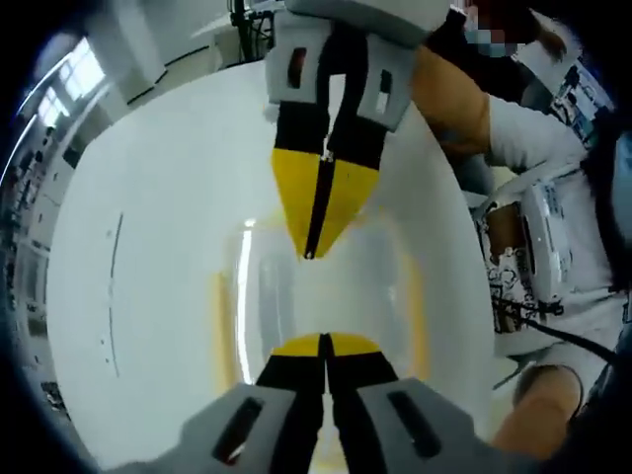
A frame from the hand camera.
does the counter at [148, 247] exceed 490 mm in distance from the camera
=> No
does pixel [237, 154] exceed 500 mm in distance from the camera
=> No
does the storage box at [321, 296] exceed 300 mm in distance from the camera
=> No
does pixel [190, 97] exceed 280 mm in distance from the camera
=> Yes
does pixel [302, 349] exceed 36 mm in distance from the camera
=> Yes
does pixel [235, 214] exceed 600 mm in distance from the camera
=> No
